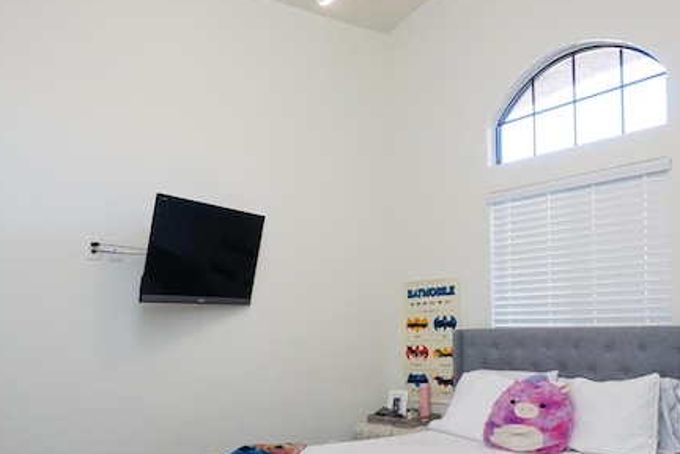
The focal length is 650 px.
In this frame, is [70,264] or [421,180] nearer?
[70,264]

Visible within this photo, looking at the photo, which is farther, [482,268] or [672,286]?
[482,268]

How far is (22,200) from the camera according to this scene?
3471mm

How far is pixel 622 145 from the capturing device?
3485 millimetres

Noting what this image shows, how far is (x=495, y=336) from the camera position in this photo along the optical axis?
386cm

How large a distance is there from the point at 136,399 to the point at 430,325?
197cm

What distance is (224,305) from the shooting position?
4044 millimetres

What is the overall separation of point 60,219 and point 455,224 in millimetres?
2422

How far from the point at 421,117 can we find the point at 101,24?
2.18 m

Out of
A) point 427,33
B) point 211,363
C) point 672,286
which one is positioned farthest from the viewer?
point 427,33

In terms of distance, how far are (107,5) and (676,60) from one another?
308cm

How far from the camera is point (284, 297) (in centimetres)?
433

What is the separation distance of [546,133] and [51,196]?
113 inches

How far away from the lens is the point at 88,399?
3.52 metres

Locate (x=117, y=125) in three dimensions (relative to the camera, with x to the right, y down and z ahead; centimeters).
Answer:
(-129, -59, 381)

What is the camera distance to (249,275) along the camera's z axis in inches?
161

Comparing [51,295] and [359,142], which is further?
[359,142]

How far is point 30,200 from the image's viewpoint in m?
3.49

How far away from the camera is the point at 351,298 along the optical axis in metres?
4.65

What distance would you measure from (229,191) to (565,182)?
80.1 inches

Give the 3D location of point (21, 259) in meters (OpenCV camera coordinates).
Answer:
(-1.68, 0.17, 3.43)

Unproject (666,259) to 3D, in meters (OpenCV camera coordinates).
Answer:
(1.62, 0.16, 3.25)

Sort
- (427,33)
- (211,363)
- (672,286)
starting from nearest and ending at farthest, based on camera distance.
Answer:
(672,286) → (211,363) → (427,33)
